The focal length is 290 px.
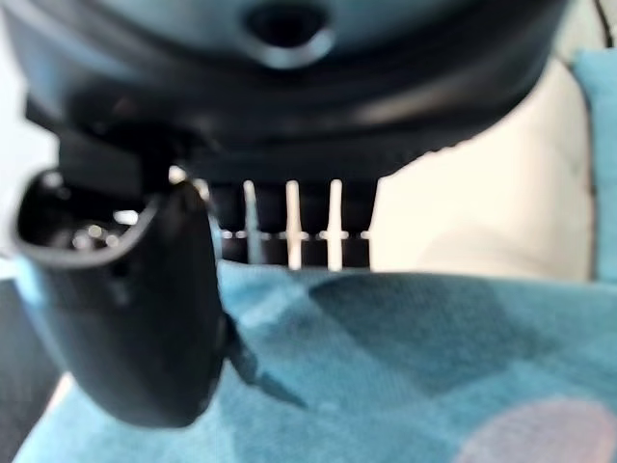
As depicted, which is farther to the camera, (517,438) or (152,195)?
(517,438)

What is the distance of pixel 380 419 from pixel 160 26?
0.125 meters

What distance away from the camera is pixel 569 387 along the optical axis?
97mm

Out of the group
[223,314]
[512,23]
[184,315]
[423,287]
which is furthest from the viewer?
[423,287]

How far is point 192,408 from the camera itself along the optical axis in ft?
0.265

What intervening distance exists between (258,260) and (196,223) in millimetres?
60

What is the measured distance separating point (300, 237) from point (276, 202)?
2.1 cm

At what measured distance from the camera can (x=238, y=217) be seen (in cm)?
12.2

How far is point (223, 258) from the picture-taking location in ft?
0.410

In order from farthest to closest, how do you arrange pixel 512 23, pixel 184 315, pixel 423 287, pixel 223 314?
pixel 423 287 > pixel 223 314 > pixel 184 315 > pixel 512 23

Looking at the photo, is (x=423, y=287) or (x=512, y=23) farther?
(x=423, y=287)

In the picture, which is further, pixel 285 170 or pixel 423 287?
pixel 423 287

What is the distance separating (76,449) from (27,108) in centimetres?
12.1

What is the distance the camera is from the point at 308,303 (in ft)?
0.395

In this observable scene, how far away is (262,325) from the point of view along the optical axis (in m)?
0.116

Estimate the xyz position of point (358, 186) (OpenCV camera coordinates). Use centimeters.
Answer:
(1.9, -2.0, 11.0)

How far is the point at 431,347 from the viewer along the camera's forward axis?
0.112m

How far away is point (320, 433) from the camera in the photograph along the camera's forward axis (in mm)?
106

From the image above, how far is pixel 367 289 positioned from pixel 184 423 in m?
0.078

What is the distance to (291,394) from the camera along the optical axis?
0.110 m

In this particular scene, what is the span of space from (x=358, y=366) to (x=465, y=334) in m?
0.043

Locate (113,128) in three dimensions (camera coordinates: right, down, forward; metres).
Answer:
(-0.037, -0.021, 0.055)

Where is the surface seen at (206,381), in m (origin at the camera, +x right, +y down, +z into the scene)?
(-0.029, 0.040, 0.083)
